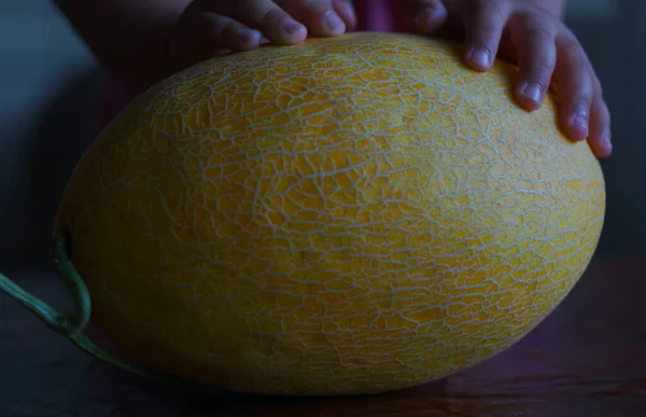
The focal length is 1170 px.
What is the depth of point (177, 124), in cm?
53.2
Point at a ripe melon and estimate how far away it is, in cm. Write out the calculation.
Position in the image: (331, 218)
Edge pixels: (55, 231), (602, 196)
Apparent span = sqrt((602 - 55)^2 + (231 - 196)^2) = 548 px
Physical span ≈ 24.5 cm
Distance from the camera = focal length * physical span / apparent span = 1170 * 24.5 / 548 = 52.3 cm
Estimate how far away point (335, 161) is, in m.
0.512
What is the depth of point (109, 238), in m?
0.524
